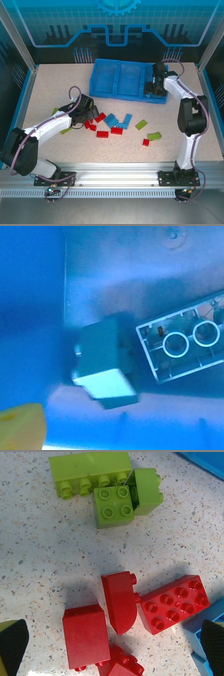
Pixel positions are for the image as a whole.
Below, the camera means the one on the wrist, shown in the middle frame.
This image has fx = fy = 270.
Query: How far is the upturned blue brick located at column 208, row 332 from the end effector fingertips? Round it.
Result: Looks like 3 in.
